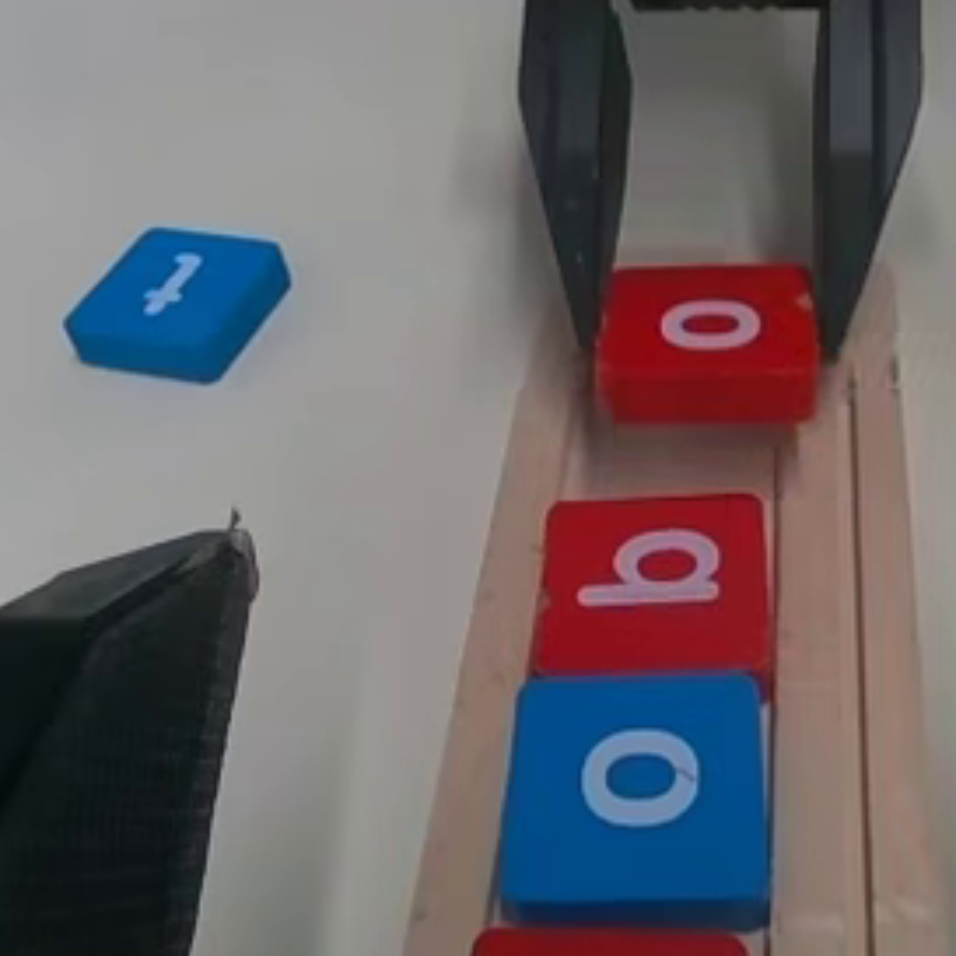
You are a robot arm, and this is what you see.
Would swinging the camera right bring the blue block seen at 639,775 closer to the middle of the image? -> yes
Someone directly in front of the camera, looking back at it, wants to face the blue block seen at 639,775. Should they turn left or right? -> left
